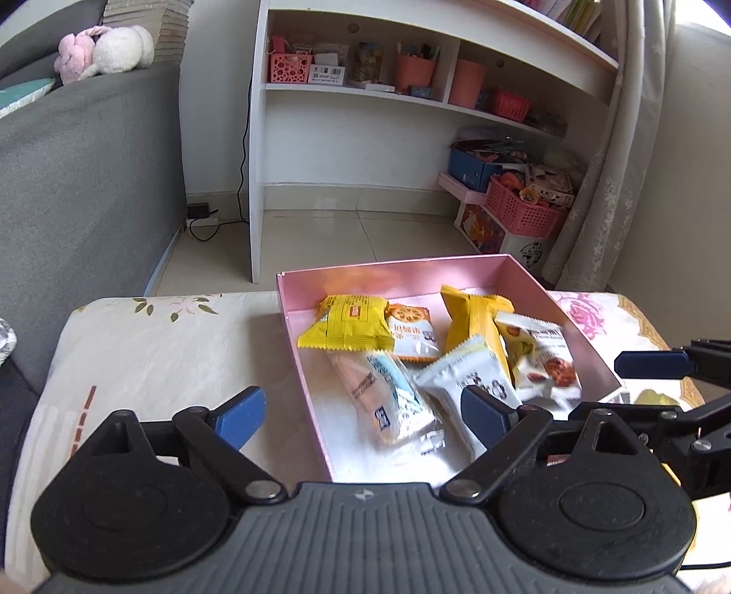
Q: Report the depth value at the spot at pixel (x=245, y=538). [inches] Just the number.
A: 1.7
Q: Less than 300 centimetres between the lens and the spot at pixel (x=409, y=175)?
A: yes
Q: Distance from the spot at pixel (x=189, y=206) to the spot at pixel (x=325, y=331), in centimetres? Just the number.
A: 93.0
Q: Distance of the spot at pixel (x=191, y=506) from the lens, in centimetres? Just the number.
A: 4.8
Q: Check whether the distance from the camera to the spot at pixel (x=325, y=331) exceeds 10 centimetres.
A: yes
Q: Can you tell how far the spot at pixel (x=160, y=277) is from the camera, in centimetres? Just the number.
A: 73.4
